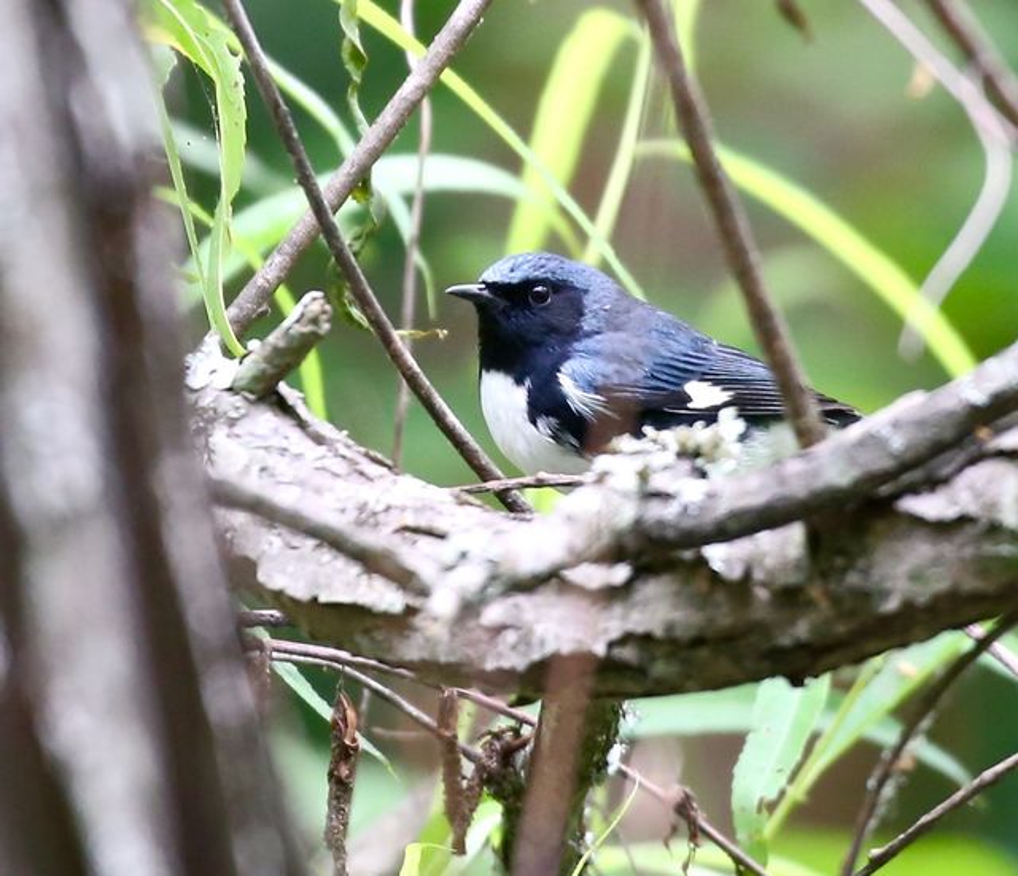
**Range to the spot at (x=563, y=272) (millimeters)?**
642

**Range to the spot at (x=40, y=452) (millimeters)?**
274

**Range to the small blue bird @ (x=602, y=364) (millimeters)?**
622

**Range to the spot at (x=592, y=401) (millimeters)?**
600

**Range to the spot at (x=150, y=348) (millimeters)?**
277

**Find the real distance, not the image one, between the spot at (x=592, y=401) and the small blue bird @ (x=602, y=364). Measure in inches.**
1.0

